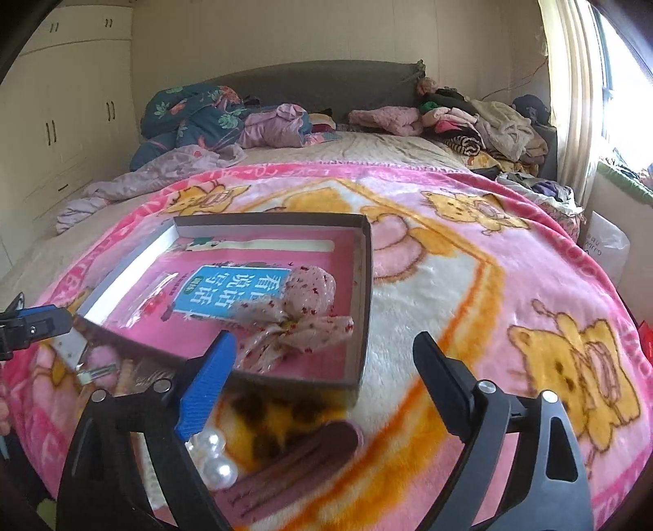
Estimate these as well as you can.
* **which farther the point at x=358, y=260 vs the mauve hair clip at x=294, y=466:** the point at x=358, y=260
* **distance camera to the point at x=331, y=139:** 1208 millimetres
* **the point at x=436, y=465/the point at x=281, y=427 closer to camera:** the point at x=436, y=465
* **camera range gap the point at x=390, y=146 over the point at x=234, y=226:** 692 millimetres
* **lens-to-point at x=418, y=63 distance:** 1408 millimetres
